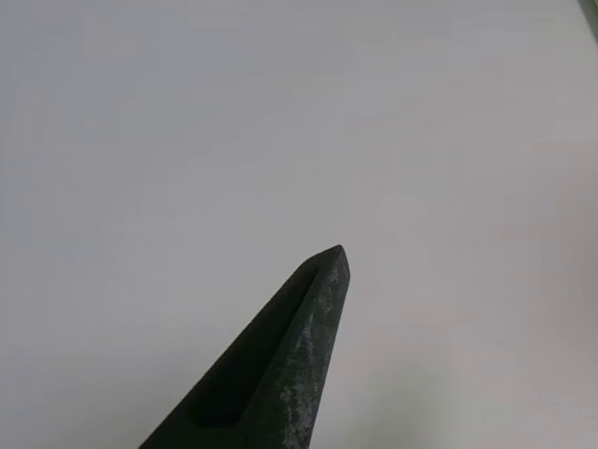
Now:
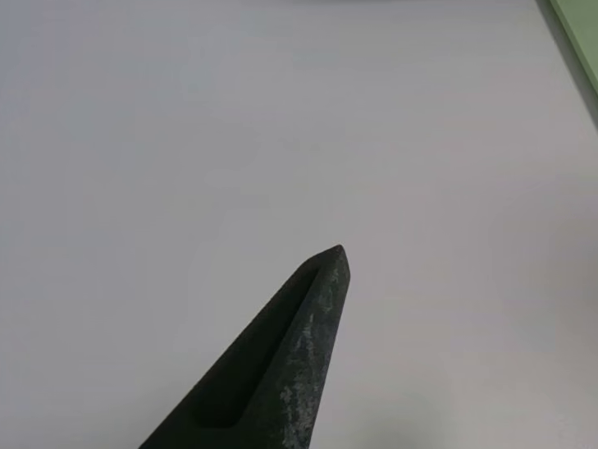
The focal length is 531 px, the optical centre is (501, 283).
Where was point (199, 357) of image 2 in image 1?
hidden
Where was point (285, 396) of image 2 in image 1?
on the gripper
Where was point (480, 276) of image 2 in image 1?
[512, 286]
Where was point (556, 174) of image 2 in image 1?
[585, 167]
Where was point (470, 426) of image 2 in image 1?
[510, 441]
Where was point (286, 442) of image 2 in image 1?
on the gripper
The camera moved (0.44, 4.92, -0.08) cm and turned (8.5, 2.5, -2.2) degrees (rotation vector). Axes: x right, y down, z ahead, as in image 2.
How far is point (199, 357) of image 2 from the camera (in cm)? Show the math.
Same point in image 1: hidden, so can't triangulate
Depth by eye ≈ 25.3 cm
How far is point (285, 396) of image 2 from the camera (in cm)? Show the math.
Same point in image 1: it moves with the camera, so can't triangulate
Depth by eye ≈ 8.6 cm
